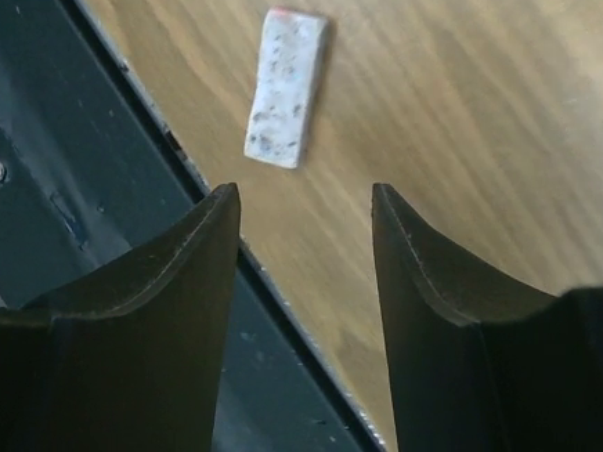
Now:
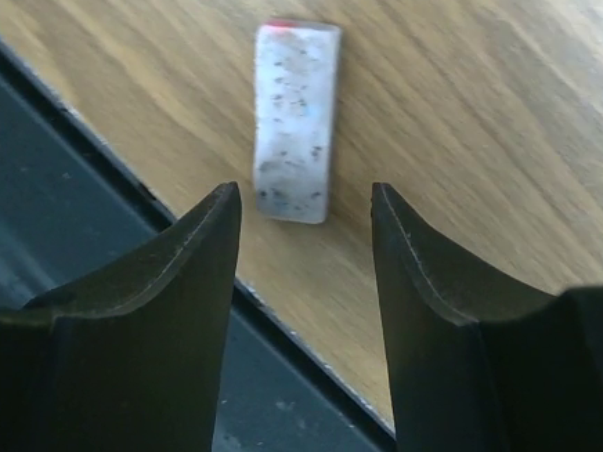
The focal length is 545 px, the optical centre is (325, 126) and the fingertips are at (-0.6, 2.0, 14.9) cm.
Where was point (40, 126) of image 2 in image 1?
[99, 72]
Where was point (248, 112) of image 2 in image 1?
[252, 76]
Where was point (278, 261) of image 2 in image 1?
[258, 202]
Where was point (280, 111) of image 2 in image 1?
[273, 74]
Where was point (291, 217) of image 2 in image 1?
[271, 160]
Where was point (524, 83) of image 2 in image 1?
[461, 80]
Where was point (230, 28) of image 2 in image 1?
[249, 10]
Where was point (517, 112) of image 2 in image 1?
[454, 102]
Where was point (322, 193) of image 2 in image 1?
[297, 143]
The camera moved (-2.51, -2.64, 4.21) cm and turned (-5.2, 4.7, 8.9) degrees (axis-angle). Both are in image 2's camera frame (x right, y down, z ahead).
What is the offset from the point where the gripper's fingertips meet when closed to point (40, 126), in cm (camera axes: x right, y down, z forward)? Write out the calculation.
Same point in image 1: (99, 72)
Lens distortion: small
Corrected for the turn = (99, 72) rotated by (5.2, -4.7, -8.9) degrees = (32, 60)
Parallax in y = 60 - 126 = -66 px
Pixels from centre = 60 - 126 = -66 px
Depth = (focal length * move down - pixels from centre * move ahead) / parallax = (545 * (-2.64) - (-66) * 4.21) / (-66) = (-1438.8 - (-277.86)) / (-66) = -1160.94 / (-66) = 17.6 cm
Right of the camera = (x - centre x) * depth / focal length = (40 - 325) * 17.6 / 545 = -9.2 cm
Down from the camera = (y - centre y) * depth / focal length = (126 - 126) * 17.6 / 545 = 0.0 cm
Offset = (right, down, depth) - fingertips = (-9.2, 0.0, 17.6) - (-0.6, 2.0, 14.9) = (-8.6, -2.0, 2.7) cm
Is that point where the fingertips would close? no
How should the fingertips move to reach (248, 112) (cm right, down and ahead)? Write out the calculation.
Same point in image 1: (252, 76)
Lens distortion: small
Corrected for the turn = (252, 76) rotated by (5.2, -4.7, -8.9) degrees = (194, 40)
Parallax in y = 40 - 112 = -72 px
Pixels from centre = 40 - 126 = -86 px
Depth = (focal length * move down - pixels from centre * move ahead) / parallax = (545 * (-2.64) - (-86) * 4.21) / (-72) = (-1438.8 - (-362.06)) / (-72) = -1076.74 / (-72) = 15.0 cm
Right of the camera = (x - centre x) * depth / focal length = (248 - 325) * 15.0 / 545 = -2.1 cm
Down from the camera = (y - centre y) * depth / focal length = (112 - 126) * 15.0 / 545 = -0.4 cm
Offset = (right, down, depth) - fingertips = (-2.1, -0.4, 15.0) - (-0.6, 2.0, 14.9) = (-1.5, -2.4, 0.1) cm
Is that point where the fingertips would close? no
